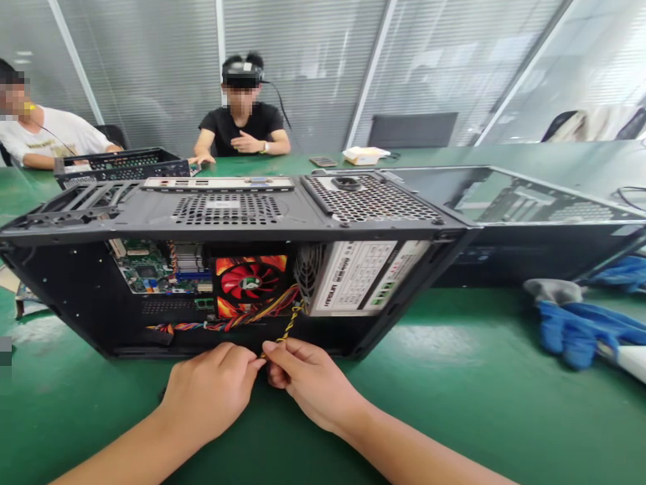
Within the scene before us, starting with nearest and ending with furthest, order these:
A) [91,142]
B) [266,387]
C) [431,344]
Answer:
[266,387] < [431,344] < [91,142]

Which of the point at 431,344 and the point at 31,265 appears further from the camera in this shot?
the point at 431,344

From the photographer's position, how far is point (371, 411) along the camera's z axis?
252 millimetres

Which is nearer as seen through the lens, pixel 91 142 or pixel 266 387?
pixel 266 387

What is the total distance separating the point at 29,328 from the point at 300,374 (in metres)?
0.430

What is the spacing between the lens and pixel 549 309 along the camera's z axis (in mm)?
526

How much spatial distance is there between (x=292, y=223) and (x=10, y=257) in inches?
8.88

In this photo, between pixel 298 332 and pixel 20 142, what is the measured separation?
1.846 meters

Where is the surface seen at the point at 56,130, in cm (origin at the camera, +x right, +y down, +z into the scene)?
(-130.4, -78.7, 106.2)

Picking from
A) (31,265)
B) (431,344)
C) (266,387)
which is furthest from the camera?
(431,344)

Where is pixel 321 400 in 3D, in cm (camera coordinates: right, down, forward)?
(0.2, 20.1, 24.9)

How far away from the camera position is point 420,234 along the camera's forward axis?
0.221m

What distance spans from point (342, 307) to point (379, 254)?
89 mm

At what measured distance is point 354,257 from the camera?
231 mm

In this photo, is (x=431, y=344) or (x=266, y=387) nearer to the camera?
(x=266, y=387)

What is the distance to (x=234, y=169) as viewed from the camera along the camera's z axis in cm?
127.5

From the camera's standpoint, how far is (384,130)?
1894mm

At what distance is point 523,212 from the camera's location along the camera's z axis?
760mm

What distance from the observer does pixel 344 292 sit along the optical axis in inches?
10.39

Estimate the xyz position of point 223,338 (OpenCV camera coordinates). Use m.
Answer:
(-0.138, 0.186, 0.350)

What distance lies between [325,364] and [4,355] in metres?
0.439

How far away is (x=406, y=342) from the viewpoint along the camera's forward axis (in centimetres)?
42.8

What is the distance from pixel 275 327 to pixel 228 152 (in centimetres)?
148.7
